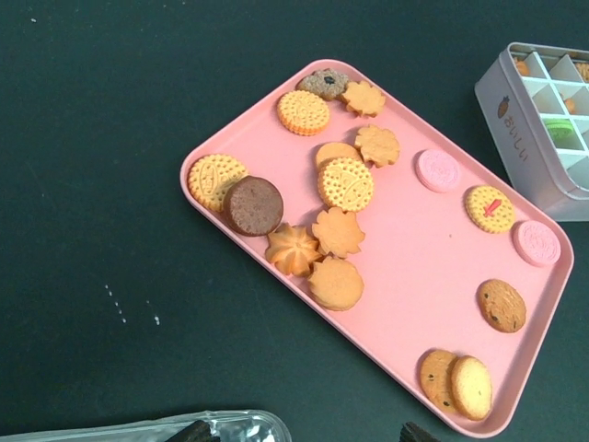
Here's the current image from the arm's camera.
Query: From the camera's view, would pushing the pale pink cookie @ [537, 243] on its right side make it slide toward the dark brown cookie @ [252, 198]?
Result: yes
Query: If you edit the photo so the pale pink cookie @ [537, 243] and the dark brown cookie @ [252, 198] trade places, would the dark brown cookie @ [252, 198] then be on the left or right of the pale pink cookie @ [537, 243]?
Result: right
Query: If a hook dragged the pink tray @ [415, 315] horizontally until it lined up with the picture's centre, would it move right or left?
Result: left
